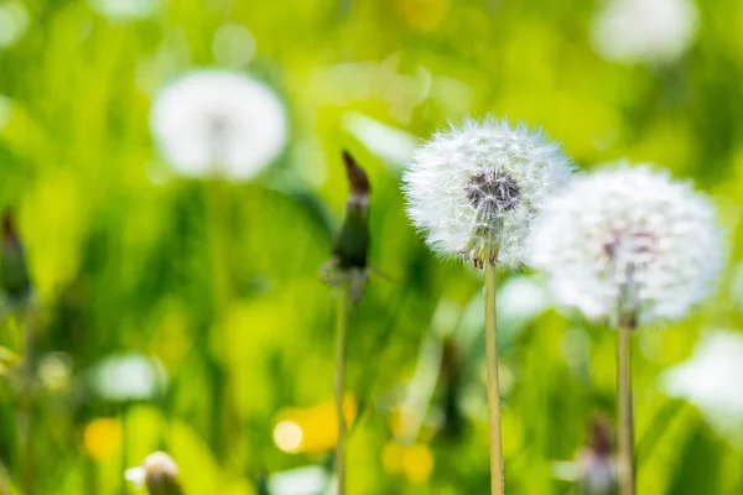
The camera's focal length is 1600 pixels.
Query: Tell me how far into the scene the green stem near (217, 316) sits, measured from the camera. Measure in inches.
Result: 25.2in.
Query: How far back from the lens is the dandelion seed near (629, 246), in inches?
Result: 13.8in.
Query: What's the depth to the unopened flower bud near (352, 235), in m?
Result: 0.422m.
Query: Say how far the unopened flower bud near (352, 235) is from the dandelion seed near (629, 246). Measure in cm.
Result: 9.4cm.
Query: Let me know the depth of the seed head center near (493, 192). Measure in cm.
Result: 36.6cm.
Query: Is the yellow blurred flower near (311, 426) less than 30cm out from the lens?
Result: No.
